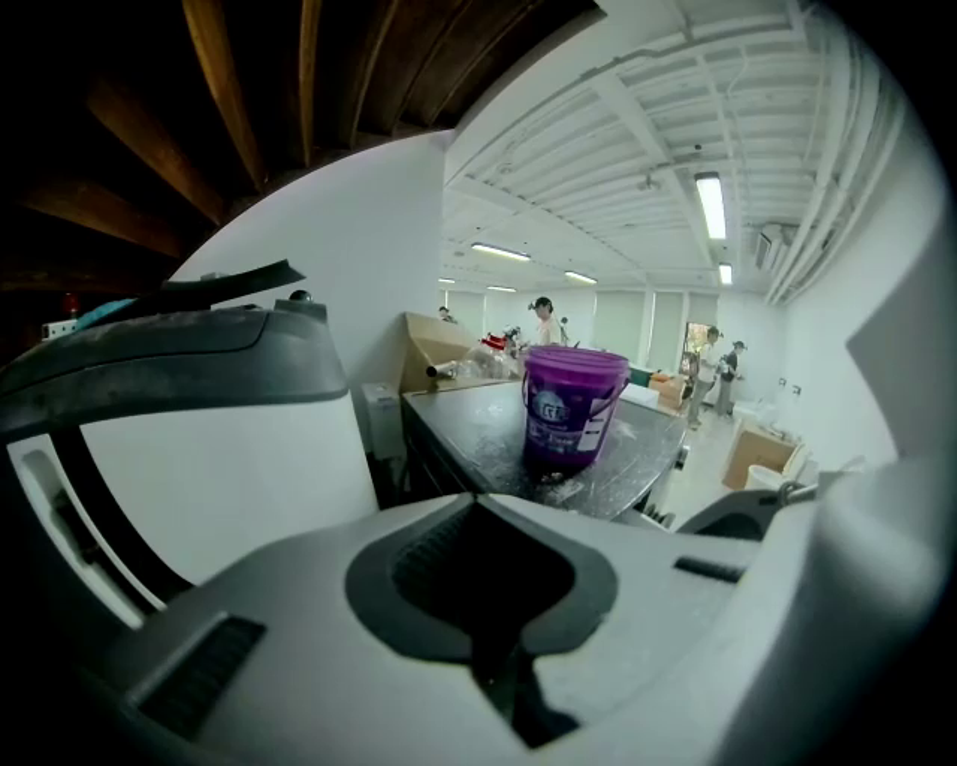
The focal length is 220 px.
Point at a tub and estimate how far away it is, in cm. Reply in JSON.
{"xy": [571, 407], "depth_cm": 29.0}
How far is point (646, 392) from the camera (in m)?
2.676
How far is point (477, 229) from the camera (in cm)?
312.9
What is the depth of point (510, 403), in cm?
57.3
